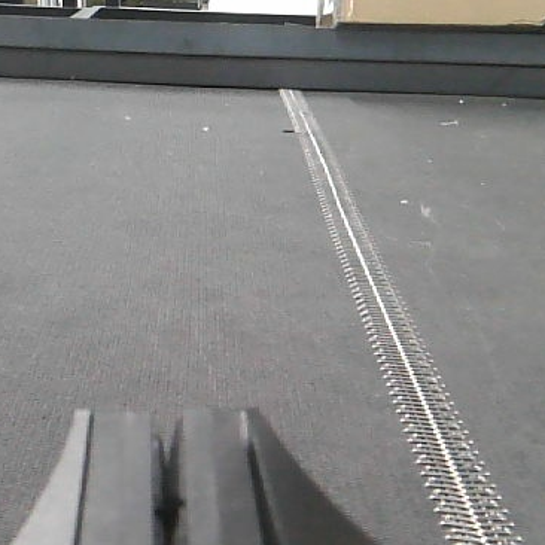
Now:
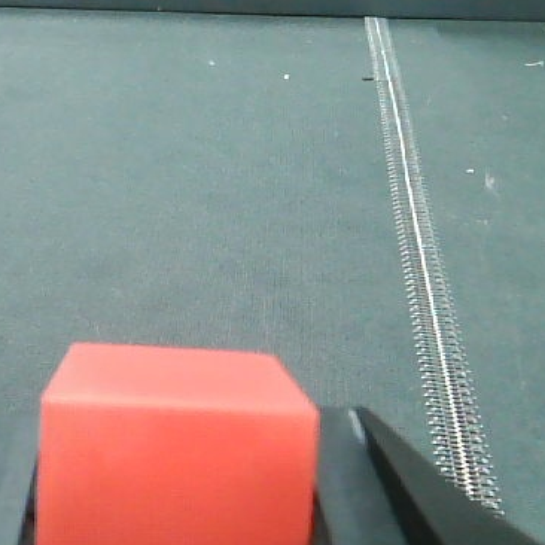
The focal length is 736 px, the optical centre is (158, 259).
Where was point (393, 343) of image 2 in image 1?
[349, 351]
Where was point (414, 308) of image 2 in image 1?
[367, 319]
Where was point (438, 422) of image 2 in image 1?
[414, 429]
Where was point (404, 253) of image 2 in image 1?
[347, 270]
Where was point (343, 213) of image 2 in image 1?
[276, 236]
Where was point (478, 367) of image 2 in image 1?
[449, 372]
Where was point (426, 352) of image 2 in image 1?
[388, 359]
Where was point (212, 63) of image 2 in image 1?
[127, 118]
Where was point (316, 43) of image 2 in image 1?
[233, 105]
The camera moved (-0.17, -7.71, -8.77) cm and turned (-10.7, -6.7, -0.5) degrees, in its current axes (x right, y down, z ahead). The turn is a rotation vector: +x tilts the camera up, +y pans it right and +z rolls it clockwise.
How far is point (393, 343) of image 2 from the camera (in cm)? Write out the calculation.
Match in image 1: (349, 351)
Lens distortion: small
Without the rotation = (349, 351) rotated by (10.7, 6.7, 0.5) degrees = (443, 216)
Shift in y = 216 - 343 = -127 px
Pixels from centre = 216 - 259 = -43 px
Depth = (focal length * move down - pixels from centre * move ahead) / shift = (736 * (-7.71) - (-43) * (-8.77)) / (-127) = (-5674.56 - 377.11) / (-127) = -6051.67 / (-127) = 47.7 cm
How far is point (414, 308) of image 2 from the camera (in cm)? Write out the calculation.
Match in image 1: (367, 319)
Lens distortion: small
Without the rotation = (367, 319) rotated by (10.7, 6.7, 0.5) degrees = (464, 183)
Shift in y = 183 - 308 = -125 px
Pixels from centre = 183 - 259 = -76 px
Depth = (focal length * move down - pixels from centre * move ahead) / shift = (736 * (-7.71) - (-76) * (-8.77)) / (-125) = (-5674.56 - 666.52) / (-125) = -6341.08 / (-125) = 50.7 cm
